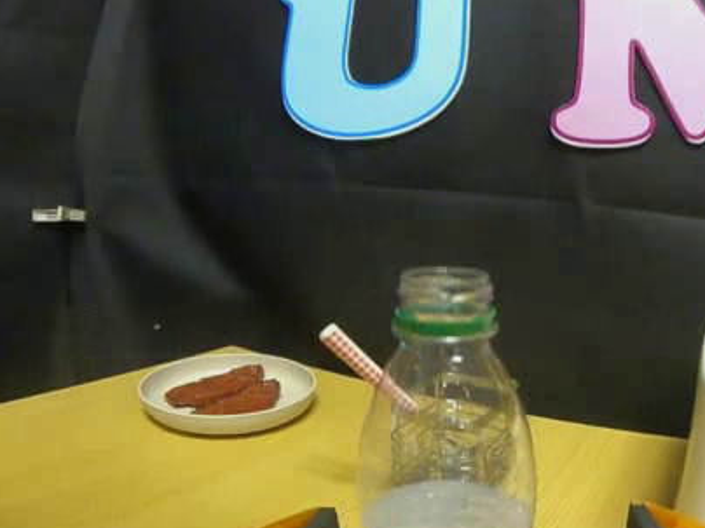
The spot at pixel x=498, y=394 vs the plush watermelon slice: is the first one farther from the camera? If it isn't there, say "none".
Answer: none
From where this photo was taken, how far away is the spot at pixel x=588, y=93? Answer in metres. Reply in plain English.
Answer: From the viewpoint of this photo, the spot at pixel x=588, y=93 is 0.533 m away.
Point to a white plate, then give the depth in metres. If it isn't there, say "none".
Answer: x=227, y=391, 0.604 m
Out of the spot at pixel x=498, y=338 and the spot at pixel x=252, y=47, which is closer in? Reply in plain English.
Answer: Checking the spot at pixel x=498, y=338 against the spot at pixel x=252, y=47, the one with less depth is the spot at pixel x=498, y=338.
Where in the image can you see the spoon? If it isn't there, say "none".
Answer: none
